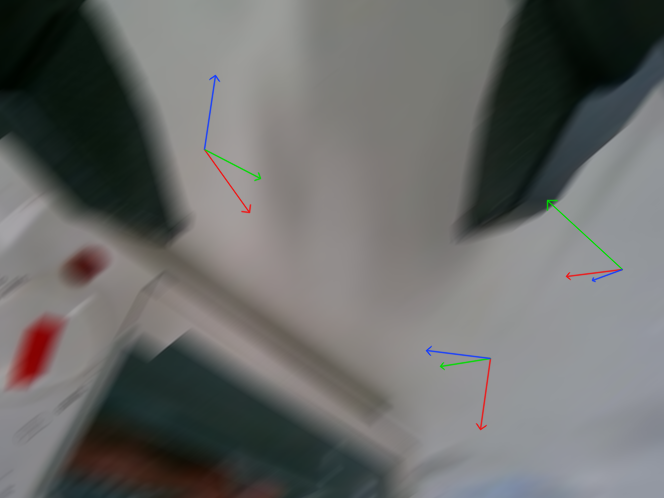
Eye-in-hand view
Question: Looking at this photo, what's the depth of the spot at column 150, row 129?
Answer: roughly 0.089 meters

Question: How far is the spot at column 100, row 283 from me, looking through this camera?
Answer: roughly 0.179 meters

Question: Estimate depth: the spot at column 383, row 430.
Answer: roughly 0.318 meters

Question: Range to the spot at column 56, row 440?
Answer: roughly 0.151 meters

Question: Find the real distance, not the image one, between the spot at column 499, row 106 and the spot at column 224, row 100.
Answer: roughly 0.121 meters

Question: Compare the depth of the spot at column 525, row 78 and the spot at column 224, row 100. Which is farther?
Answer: the spot at column 224, row 100

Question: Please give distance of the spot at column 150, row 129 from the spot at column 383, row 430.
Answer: roughly 0.294 meters

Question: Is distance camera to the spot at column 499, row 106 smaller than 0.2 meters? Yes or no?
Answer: yes

